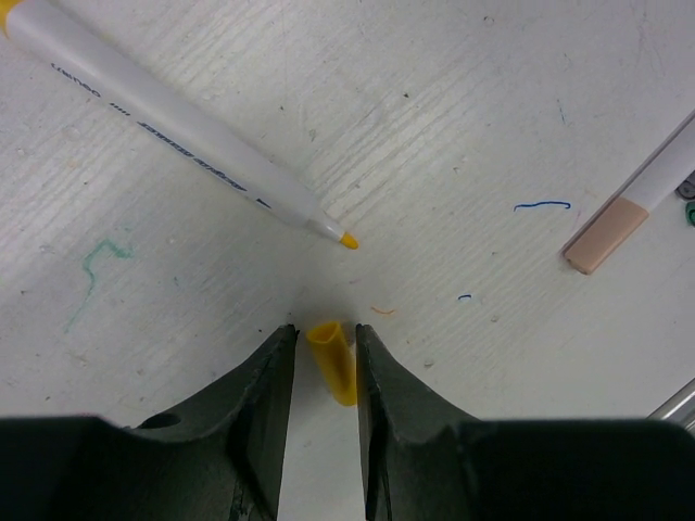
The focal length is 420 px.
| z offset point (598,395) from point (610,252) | 4.0 centimetres |
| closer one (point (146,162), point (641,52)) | Point (146,162) |
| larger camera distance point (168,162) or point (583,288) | Point (583,288) |
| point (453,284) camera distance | 16.0 centimetres |
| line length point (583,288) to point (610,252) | 2.2 centimetres |
